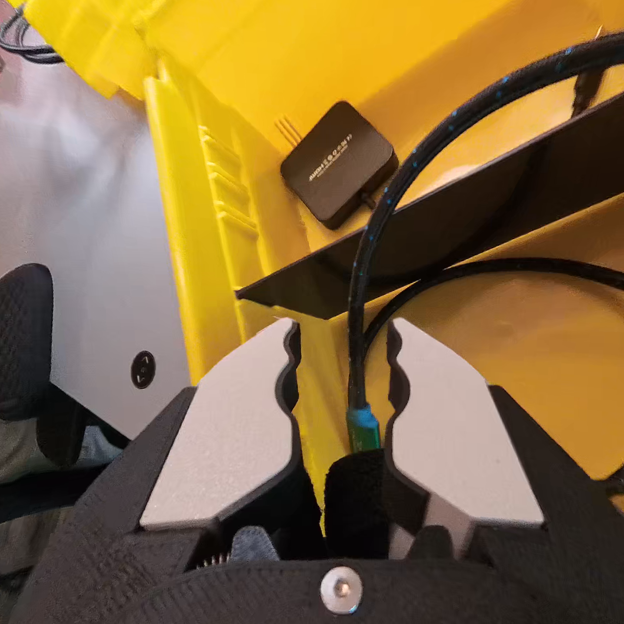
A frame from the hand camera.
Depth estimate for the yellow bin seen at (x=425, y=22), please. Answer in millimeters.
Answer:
About 205 mm.
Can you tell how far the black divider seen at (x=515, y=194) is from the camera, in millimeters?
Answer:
About 136 mm.
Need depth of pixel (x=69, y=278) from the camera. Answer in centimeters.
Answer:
About 43.5 cm.
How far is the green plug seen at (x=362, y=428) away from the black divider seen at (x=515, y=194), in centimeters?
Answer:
About 11.8 cm.
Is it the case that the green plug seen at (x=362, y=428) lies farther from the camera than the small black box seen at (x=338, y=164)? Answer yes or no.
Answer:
No.
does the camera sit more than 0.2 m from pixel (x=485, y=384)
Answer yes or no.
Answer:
No.
